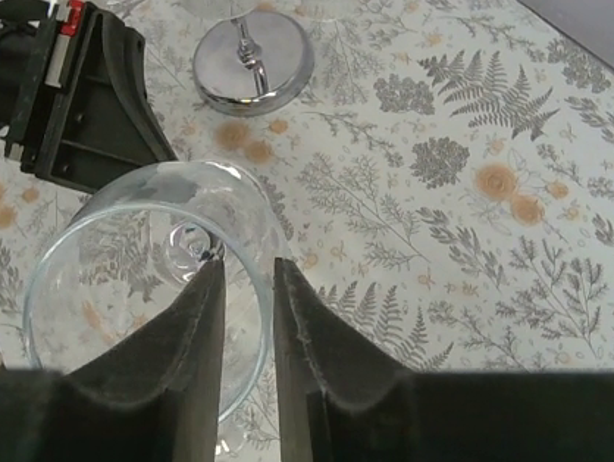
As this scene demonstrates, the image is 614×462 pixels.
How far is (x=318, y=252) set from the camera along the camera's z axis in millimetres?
590

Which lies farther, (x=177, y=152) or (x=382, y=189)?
(x=177, y=152)

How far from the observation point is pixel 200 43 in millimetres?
687

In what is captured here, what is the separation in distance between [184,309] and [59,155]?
0.766 ft

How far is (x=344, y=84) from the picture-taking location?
0.67 m

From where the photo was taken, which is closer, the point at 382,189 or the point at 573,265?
the point at 573,265

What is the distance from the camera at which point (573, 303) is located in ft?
1.79

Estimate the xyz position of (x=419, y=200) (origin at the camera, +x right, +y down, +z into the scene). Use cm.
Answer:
(11.3, -3.1, 59.9)

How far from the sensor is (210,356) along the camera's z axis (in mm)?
91

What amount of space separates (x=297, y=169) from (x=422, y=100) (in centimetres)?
15.9

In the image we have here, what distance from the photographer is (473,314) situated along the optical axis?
550 mm

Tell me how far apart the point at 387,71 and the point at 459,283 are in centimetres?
25.9

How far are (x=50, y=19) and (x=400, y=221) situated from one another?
393mm

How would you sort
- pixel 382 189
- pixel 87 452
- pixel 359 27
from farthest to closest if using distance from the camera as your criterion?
pixel 359 27 > pixel 382 189 > pixel 87 452

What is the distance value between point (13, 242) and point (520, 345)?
540 mm

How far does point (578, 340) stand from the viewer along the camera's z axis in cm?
53.2

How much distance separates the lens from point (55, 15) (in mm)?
291

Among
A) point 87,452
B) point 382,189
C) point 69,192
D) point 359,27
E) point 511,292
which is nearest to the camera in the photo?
point 87,452

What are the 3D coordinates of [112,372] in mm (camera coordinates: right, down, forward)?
(-26, 19, 76)

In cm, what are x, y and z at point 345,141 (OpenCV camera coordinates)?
(4.2, -9.8, 63.5)

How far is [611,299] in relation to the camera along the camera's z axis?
54.2 centimetres

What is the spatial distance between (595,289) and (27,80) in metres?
0.50

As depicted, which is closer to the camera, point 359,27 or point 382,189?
point 382,189
